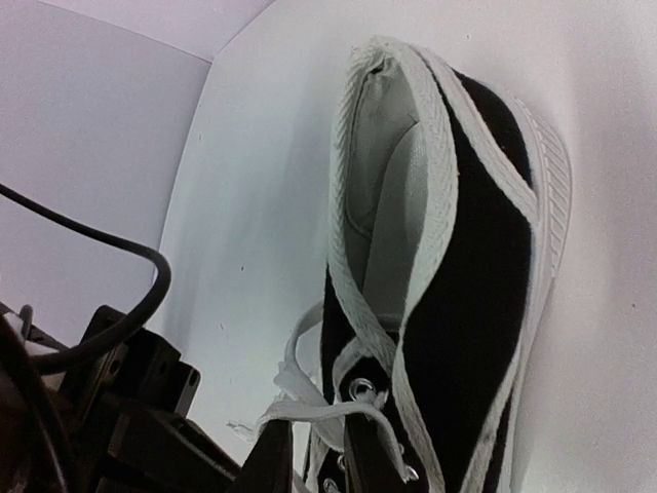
Input: Looking at the image, how far left or right of the fingertips is the shared sneaker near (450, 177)? No need to be exact.
Output: right 1 inch
Input: Using the camera on the wrist, should the hand be nudged up or down to point right at the shared sneaker?
Output: up
Input: The shared sneaker — depth? No need to be exact.
Output: 3 inches
